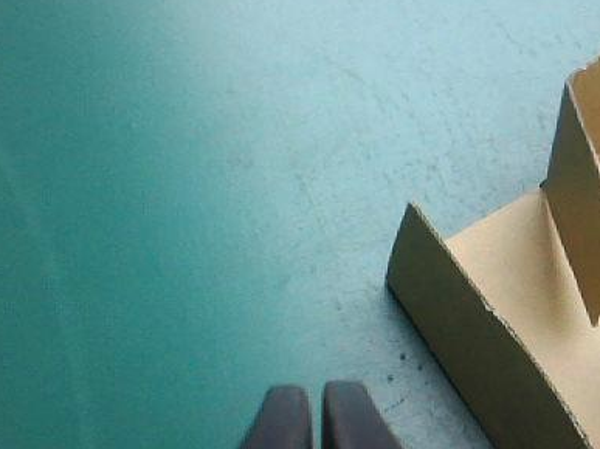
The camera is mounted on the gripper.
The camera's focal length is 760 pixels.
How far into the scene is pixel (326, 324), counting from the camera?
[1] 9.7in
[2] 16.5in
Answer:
2
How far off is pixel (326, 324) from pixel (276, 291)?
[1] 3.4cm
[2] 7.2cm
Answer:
1
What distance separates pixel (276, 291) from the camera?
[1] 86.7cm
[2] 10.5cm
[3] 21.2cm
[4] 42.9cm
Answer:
4
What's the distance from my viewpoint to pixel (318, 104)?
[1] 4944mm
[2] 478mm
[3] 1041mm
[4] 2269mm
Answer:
2
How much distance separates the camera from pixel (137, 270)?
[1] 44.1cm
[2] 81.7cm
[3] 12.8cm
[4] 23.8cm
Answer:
1
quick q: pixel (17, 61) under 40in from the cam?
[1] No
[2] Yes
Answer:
2
